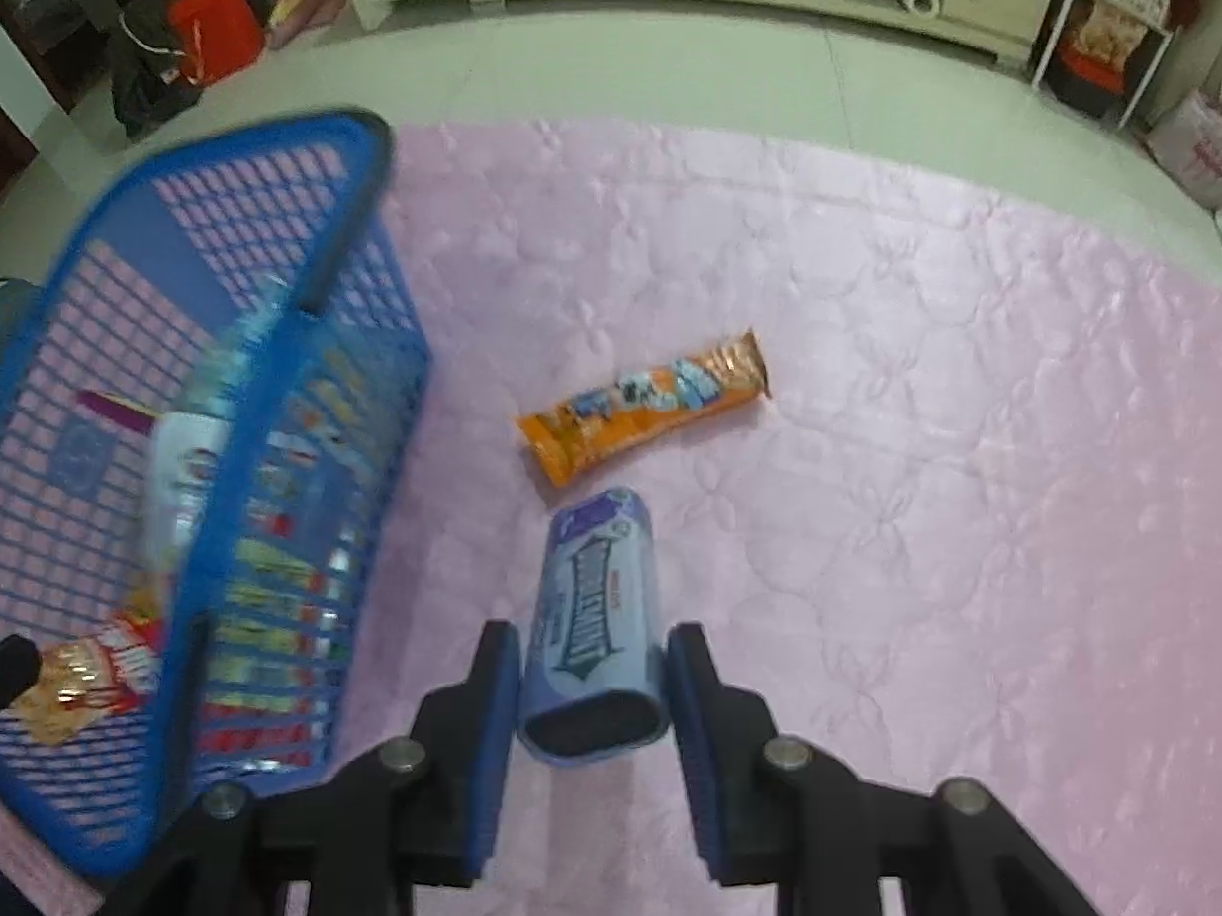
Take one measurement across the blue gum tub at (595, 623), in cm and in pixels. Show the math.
Physical span ≈ 2.6 cm
Opposite edges: (529, 631), (659, 619)
Span in pixels = √((659 − 529)² + (631 − 619)²) = 131 px
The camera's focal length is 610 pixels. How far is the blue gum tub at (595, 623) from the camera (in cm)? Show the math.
Distance from the camera = focal length × physical span / span in pixels = 610 × 2.6 / 131 = 12.1 cm
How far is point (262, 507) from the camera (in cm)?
15.4
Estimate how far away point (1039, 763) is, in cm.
19.0
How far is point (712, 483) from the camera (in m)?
0.249
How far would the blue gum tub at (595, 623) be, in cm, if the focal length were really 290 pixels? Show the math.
Distance from the camera = focal length × physical span / span in pixels = 290 × 2.6 / 131 = 5.8 cm
